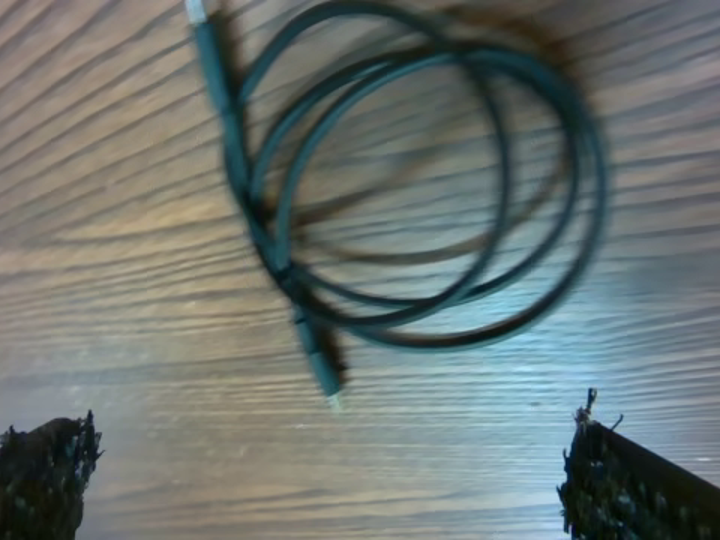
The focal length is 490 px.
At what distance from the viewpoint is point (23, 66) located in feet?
0.51

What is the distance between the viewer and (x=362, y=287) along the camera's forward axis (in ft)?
0.57

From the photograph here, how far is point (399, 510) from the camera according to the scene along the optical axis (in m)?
0.24

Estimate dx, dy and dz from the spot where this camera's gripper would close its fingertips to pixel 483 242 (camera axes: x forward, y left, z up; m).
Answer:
(0.059, -0.044, 0.043)

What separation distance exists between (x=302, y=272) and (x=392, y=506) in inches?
5.47

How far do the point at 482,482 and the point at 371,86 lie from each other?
17.4 cm

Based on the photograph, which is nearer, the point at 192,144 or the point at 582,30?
the point at 582,30

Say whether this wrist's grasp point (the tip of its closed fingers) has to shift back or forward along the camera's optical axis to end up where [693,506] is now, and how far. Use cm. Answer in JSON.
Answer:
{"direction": "back", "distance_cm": 2.8}

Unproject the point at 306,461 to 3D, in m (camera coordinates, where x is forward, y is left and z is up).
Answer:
(0.238, 0.026, -0.094)

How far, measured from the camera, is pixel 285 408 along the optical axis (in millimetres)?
220

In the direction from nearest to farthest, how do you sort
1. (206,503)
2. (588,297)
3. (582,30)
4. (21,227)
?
(582,30)
(588,297)
(21,227)
(206,503)

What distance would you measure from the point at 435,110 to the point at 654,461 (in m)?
0.10

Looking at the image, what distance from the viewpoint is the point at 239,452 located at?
24.7 cm

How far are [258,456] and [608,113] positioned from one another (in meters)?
0.21

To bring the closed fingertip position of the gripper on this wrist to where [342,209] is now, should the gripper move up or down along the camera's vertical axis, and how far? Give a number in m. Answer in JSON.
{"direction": "up", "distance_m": 0.054}

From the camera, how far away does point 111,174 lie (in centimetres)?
17.1

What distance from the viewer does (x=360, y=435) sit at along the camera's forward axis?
218mm

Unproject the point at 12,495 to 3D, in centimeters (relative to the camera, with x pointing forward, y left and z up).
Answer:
(6.9, 5.2, -3.4)

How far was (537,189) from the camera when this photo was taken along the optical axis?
0.464 feet

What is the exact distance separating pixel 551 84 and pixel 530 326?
7.8 centimetres

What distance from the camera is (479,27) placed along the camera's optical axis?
0.402 ft

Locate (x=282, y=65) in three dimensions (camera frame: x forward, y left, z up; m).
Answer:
(0.138, 0.022, 0.059)

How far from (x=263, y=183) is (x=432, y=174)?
54 millimetres

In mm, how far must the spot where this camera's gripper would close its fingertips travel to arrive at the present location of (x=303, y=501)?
188

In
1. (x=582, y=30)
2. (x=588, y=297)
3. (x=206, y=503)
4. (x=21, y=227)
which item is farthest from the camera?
(x=206, y=503)

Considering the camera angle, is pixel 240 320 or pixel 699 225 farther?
pixel 240 320
